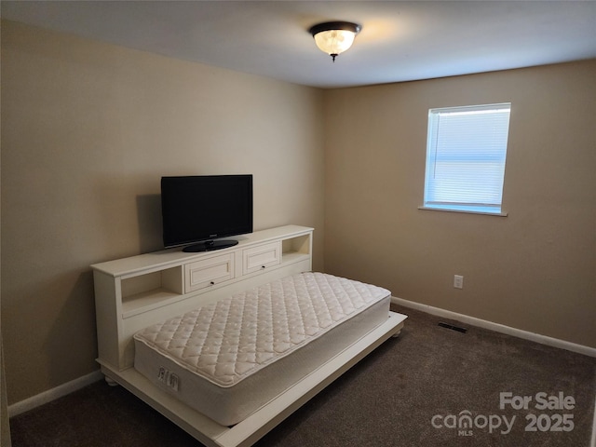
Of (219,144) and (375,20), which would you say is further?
(219,144)

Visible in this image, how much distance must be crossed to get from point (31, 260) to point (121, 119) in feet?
3.55

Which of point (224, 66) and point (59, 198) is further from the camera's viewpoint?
point (224, 66)

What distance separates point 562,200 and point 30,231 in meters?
3.83

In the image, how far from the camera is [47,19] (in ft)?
6.89

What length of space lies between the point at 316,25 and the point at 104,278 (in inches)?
79.1

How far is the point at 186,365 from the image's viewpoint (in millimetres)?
2080

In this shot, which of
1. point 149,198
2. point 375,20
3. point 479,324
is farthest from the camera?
point 479,324

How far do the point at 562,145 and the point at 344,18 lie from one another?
2.15 metres

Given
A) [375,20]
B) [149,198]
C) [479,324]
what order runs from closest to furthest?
[375,20], [149,198], [479,324]

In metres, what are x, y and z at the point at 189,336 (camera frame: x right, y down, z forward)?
(-0.67, 0.70, 2.35)

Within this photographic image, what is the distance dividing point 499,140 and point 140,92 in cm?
297

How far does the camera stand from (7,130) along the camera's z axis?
2.17m

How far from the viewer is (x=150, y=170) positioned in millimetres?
2852

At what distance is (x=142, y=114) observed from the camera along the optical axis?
109 inches

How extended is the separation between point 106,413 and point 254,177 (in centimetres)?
224

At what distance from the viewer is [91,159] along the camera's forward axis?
2527 mm

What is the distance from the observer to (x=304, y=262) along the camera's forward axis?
3852mm

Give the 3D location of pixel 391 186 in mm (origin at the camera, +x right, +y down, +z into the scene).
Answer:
(985, -387, 3996)

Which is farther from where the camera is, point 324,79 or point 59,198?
point 324,79

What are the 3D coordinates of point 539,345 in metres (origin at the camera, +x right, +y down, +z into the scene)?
(2.04, 1.04, 3.21)

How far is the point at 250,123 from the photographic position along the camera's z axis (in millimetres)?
3570

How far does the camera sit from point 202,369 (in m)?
2.02
